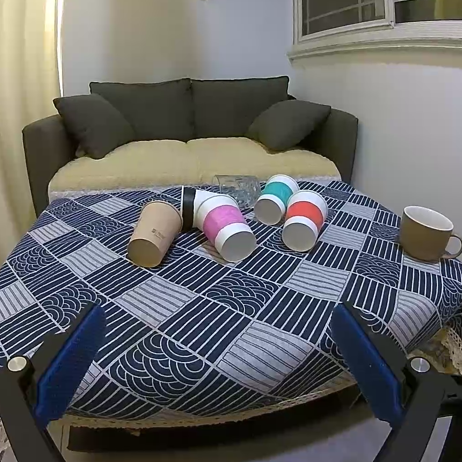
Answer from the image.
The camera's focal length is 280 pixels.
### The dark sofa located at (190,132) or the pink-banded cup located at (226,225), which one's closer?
pink-banded cup

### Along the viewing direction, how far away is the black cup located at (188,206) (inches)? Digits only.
17.6

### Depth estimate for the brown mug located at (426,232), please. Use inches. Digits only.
14.2

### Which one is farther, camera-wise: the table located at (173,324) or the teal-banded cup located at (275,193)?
teal-banded cup

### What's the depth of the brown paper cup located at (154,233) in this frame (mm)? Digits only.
373

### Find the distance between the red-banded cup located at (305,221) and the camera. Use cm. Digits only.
40.2

